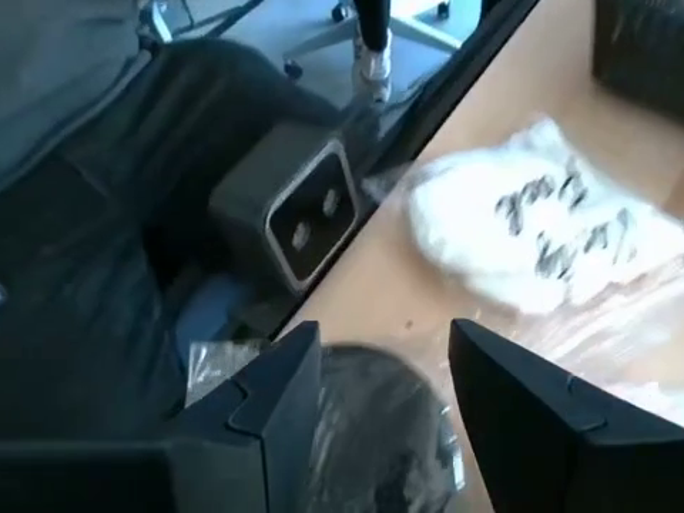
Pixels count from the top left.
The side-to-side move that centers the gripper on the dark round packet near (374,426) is 2 mm to the left.
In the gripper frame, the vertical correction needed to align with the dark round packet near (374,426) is 48 mm down.
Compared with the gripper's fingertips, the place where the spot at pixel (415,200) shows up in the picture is higher.
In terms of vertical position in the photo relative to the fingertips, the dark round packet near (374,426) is further down.
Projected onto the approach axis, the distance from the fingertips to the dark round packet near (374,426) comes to 25 mm.
